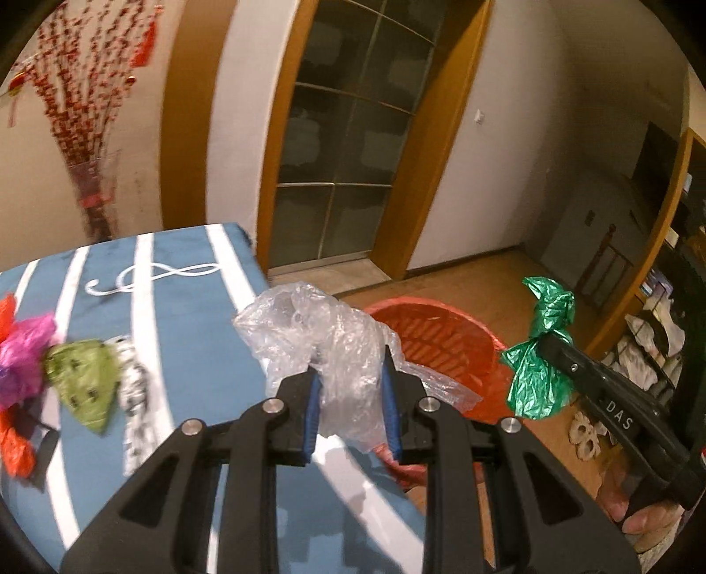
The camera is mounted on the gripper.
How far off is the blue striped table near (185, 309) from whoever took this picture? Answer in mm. Its depth is about 277 millimeters.
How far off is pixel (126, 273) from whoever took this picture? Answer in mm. Its depth is about 287 millimeters.
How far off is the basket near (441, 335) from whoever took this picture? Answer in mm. Its depth is about 435 millimeters.
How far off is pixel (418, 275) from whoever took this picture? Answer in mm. Its depth is about 1998 millimeters.
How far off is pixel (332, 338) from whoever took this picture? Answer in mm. Its depth is about 114 millimeters.
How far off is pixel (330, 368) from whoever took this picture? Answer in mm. Its depth is about 106 millimeters.
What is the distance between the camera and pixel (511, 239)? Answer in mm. 2946 millimeters.
